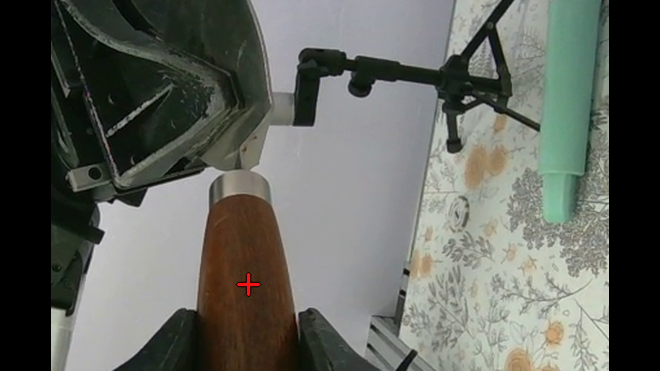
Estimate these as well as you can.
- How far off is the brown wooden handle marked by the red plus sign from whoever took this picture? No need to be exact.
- 13 centimeters.
